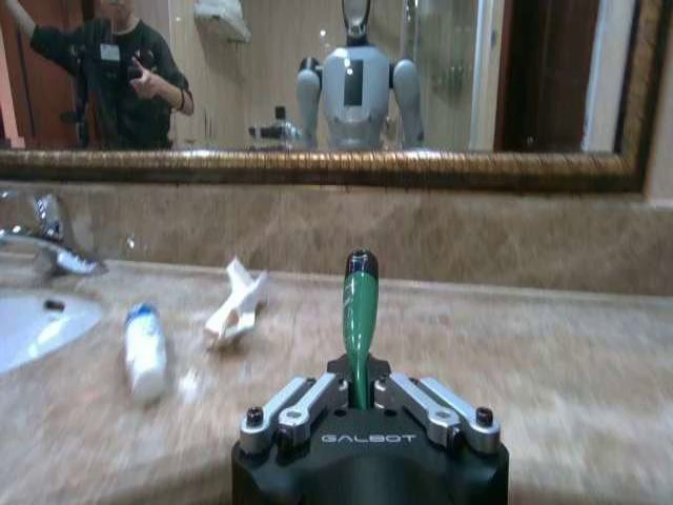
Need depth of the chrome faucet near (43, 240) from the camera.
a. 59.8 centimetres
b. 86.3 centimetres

a

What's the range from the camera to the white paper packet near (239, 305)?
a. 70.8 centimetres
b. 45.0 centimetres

b

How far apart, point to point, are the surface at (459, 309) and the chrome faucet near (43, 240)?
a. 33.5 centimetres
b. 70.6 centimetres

b

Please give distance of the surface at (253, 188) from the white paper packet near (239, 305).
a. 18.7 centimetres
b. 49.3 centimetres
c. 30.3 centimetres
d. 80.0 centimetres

a

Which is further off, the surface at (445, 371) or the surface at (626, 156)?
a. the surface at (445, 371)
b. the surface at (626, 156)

b

